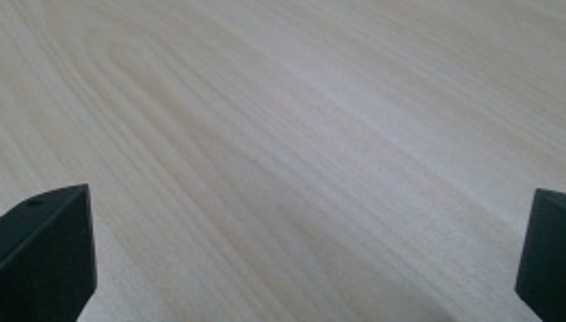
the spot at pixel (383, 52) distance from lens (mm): 161
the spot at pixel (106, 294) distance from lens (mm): 115
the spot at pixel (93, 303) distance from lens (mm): 114
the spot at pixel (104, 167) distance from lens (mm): 138
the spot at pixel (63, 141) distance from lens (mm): 144
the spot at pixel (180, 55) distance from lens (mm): 164
